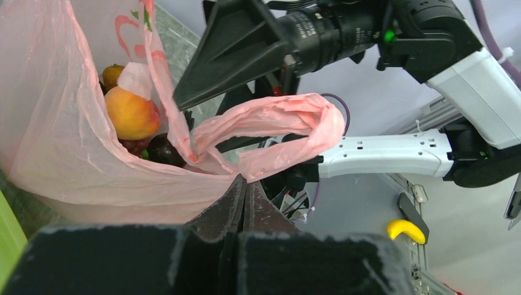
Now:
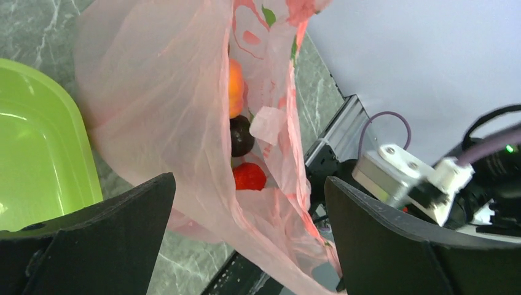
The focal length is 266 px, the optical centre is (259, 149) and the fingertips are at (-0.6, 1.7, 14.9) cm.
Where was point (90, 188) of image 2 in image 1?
[9, 232]
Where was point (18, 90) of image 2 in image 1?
out of view
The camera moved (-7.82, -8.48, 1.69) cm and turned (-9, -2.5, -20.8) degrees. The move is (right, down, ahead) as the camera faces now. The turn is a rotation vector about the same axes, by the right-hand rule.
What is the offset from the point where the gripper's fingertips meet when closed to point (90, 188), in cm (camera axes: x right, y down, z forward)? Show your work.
Same point in image 1: (9, 232)
Lens distortion: small
Corrected for the turn = (9, 232) rotated by (9, 2.5, 20.8) degrees = (27, 100)
Shift in y = 100 - 188 = -88 px
Pixels from centre = 100 - 149 = -49 px
Depth = (focal length * move down - pixels from centre * move ahead) / shift = (266 * (-8.48) - (-49) * 1.69) / (-88) = (-2255.68 - (-82.81)) / (-88) = -2172.87 / (-88) = 24.7 cm
Right of the camera ~ -15.9 cm
Down from the camera ~ 3.8 cm
Offset = (right, down, depth) - fingertips = (-15.9, 3.8, 24.7) - (-0.6, 1.7, 14.9) = (-15.3, 2.1, 9.8) cm
Between the fingers? no
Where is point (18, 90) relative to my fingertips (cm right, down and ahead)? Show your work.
Same point in image 1: out of view, so can't triangulate
Depth by eye ~ 24.9 cm
Right of the camera ~ -22.9 cm
Down from the camera ~ -5.6 cm
Offset = (right, down, depth) - fingertips = (-22.9, -5.6, 24.9) - (-0.6, 1.7, 14.9) = (-22.3, -7.3, 10.0) cm
Between the fingers? no
